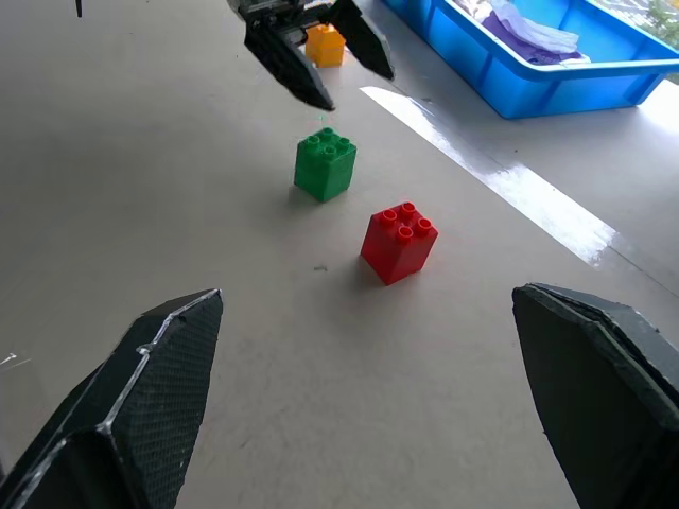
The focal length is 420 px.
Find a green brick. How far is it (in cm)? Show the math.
Position in the image: (326, 156)
Opposite edges: (319, 200), (329, 128)
Apparent span = sqrt((329 - 319)^2 + (200 - 128)^2) = 73 px
Actual span: about 5.1 cm
Depth = focal length * actual span / apparent span = 420 * 5.1 / 73 = 29.3 cm
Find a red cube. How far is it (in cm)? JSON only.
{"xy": [401, 235], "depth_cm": 23.8}
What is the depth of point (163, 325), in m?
0.076
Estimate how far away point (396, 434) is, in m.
0.203
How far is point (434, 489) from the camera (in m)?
0.188
